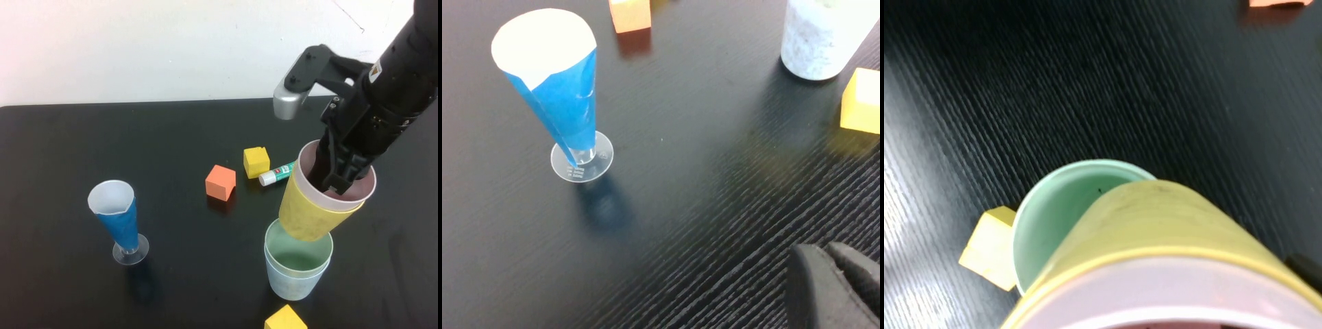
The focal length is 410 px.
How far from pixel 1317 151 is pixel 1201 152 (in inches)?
2.46

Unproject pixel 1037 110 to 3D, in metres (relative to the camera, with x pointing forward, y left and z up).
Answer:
(0.245, 0.035, 0.035)

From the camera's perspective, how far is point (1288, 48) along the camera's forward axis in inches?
8.95

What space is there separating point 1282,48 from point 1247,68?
21 mm

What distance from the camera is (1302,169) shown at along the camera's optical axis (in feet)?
0.76

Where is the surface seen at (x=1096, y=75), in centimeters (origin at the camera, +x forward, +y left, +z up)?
(23.9, 0.1, 5.4)

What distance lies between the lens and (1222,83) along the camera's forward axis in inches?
9.13

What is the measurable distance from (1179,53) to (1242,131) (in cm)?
5.6

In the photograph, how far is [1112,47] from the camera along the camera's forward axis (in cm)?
23.7

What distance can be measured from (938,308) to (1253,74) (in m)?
0.23

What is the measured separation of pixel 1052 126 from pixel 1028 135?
15mm

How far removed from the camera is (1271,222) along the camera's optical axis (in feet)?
0.77

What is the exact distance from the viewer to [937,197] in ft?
0.84

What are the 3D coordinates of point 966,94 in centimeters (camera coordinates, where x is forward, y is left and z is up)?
(25.0, 7.9, 4.5)

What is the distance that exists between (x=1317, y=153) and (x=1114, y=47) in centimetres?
12.7

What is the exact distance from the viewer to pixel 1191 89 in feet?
0.77

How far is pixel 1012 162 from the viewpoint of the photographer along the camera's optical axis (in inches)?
9.79

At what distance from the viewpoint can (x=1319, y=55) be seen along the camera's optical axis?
8.89 inches
